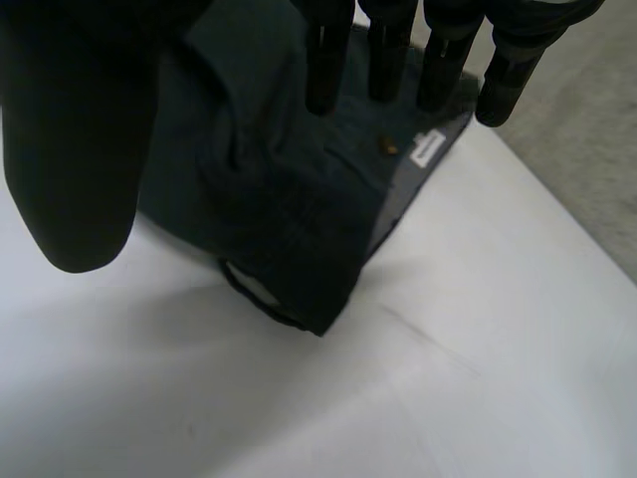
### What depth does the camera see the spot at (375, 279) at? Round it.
24 cm

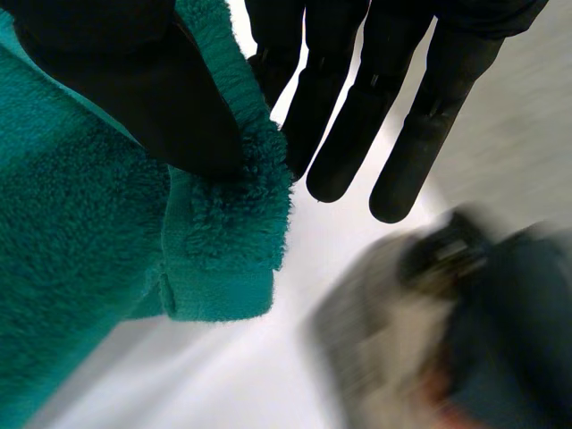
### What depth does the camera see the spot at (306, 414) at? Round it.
27 cm

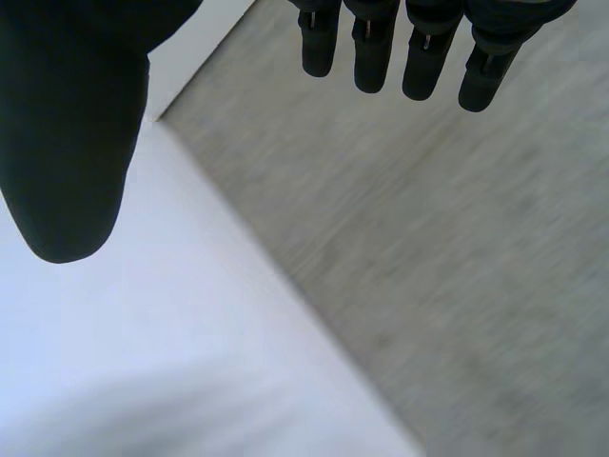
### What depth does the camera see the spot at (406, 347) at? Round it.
63 cm

